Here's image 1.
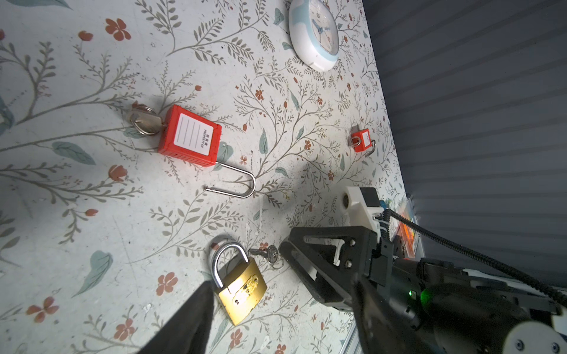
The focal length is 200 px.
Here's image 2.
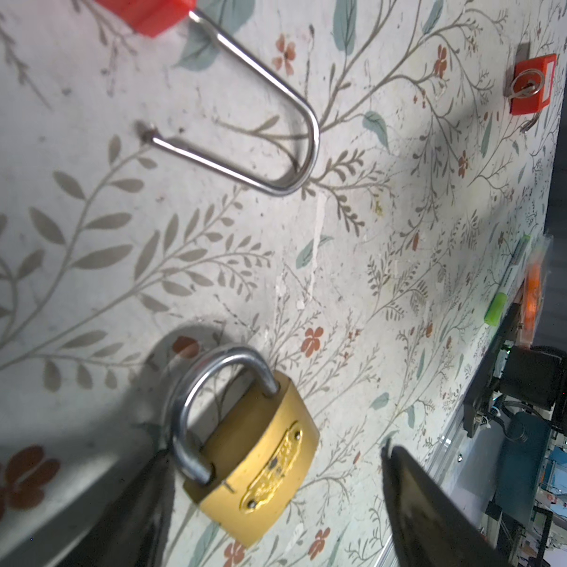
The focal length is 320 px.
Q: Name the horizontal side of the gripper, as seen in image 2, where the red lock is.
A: right
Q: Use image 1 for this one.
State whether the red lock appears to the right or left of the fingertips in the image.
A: left
